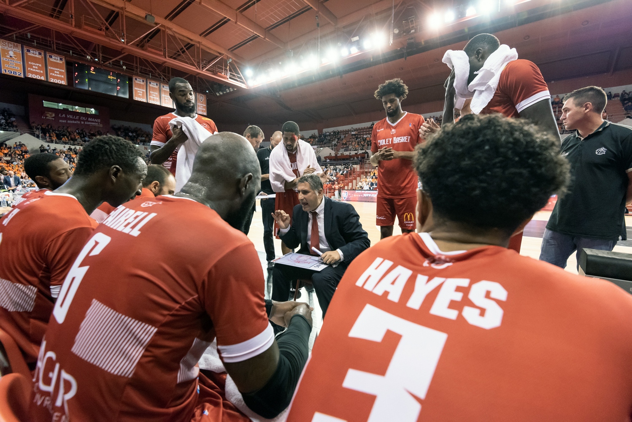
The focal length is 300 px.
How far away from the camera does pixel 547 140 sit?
0.71m

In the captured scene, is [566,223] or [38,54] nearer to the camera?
[566,223]

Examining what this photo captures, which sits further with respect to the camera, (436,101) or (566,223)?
(436,101)

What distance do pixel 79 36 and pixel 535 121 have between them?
42.6 ft

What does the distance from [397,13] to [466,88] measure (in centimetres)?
984

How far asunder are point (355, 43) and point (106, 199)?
39.4ft

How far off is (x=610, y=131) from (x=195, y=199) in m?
2.92

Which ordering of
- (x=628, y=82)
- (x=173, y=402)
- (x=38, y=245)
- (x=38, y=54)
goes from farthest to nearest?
(x=628, y=82), (x=38, y=54), (x=38, y=245), (x=173, y=402)

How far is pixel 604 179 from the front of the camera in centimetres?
223

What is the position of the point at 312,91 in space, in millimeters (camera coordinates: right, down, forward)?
(-190, -6342, 15828)

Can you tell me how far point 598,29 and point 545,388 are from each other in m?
13.3

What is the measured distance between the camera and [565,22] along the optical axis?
9.00m

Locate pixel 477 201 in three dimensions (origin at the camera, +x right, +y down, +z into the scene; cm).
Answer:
(36, -2, 67)

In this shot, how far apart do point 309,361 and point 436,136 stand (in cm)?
64

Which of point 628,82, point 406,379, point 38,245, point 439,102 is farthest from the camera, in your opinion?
point 439,102

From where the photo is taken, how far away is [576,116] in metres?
2.34

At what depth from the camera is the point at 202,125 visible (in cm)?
276

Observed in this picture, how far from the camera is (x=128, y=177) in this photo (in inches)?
66.4

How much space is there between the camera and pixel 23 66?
996 centimetres

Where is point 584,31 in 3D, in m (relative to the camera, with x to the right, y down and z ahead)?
(8.34, -5.58, 9.27)

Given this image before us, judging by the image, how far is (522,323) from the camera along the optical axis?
500 millimetres

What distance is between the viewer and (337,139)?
68.1 ft

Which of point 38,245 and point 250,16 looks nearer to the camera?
point 38,245
